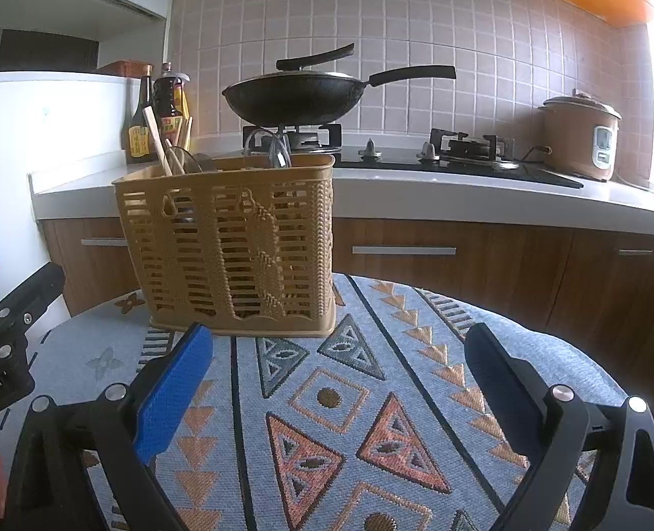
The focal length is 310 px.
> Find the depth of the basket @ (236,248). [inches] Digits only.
9.1
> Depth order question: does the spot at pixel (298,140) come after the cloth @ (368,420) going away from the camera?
yes
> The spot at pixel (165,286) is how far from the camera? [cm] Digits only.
25.2
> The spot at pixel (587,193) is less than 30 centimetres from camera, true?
no
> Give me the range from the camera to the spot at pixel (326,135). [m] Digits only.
0.661
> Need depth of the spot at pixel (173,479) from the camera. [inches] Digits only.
5.5
